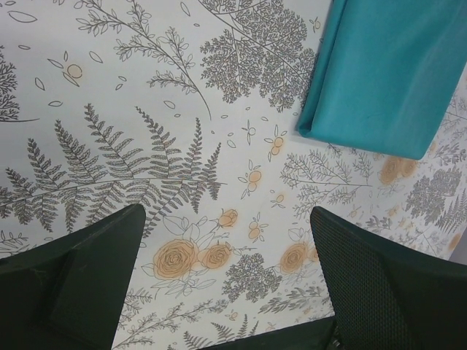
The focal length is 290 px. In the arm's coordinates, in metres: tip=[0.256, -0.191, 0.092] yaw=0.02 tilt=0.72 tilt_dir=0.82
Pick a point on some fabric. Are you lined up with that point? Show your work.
Fabric: pixel (241, 197)
Where the gripper would land if lowered straight down: (171, 168)
Offset right in the image ≈ 0.061 m
Offset up in the image ≈ -0.038 m
Image right, in the arm's axes = (cos(yaw), sin(yaw)) = (cos(0.02), sin(0.02)) = (1.000, 0.020)
Image up, in the arm's axes = (-sin(yaw), cos(yaw)) = (-0.020, 1.000)
Move = offset right × image right + offset up × image up = 0.061 × (1.000, 0.020) + (-0.038) × (-0.020, 1.000) = (0.062, -0.037) m
New position = tip + move = (0.256, -0.191) + (0.062, -0.037) = (0.318, -0.228) m
Length of the move = √(0.062² + (-0.037)²) = 0.072 m
Lined up (within 0.02 m)? 0.072 ≥ 0.02, so no
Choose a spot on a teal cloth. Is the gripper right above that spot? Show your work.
Teal cloth: pixel (392, 56)
Where the gripper would land if lowered straight down: (171, 168)
Offset right in the image ≈ 0.203 m
Offset up in the image ≈ 0.079 m
Image right, in the arm's axes = (cos(yaw), sin(yaw)) = (cos(0.02), sin(0.02)) = (1.000, 0.020)
Image up, in the arm's axes = (-sin(yaw), cos(yaw)) = (-0.020, 1.000)
Move = offset right × image right + offset up × image up = 0.203 × (1.000, 0.020) + 0.079 × (-0.020, 1.000) = (0.201, 0.083) m
New position = tip + move = (0.256, -0.191) + (0.201, 0.083) = (0.457, -0.108) m
Length of the move = √(0.201² + 0.083²) = 0.217 m
Lined up (within 0.02 m)? 0.217 ≥ 0.02, so no
